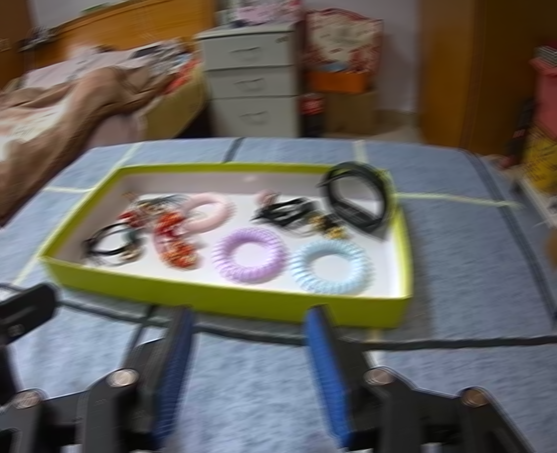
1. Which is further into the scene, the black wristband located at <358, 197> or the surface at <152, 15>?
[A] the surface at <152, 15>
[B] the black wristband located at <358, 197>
A
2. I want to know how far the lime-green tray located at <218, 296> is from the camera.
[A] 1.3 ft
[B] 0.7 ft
B
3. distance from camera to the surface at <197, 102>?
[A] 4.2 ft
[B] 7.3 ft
A
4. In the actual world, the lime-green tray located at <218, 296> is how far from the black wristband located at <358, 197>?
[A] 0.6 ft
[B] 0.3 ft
A
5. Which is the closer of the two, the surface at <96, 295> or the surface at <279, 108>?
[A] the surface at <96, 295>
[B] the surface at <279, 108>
A
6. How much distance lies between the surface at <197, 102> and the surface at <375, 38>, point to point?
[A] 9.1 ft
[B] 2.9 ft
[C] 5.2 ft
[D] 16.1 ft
B
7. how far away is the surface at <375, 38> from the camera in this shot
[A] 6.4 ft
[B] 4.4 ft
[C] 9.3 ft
B
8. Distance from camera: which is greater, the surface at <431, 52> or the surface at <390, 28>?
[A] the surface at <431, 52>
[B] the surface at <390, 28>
B
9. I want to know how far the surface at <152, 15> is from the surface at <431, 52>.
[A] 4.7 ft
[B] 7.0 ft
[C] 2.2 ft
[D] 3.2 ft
A
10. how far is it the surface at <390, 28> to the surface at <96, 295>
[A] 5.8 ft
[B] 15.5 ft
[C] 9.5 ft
A
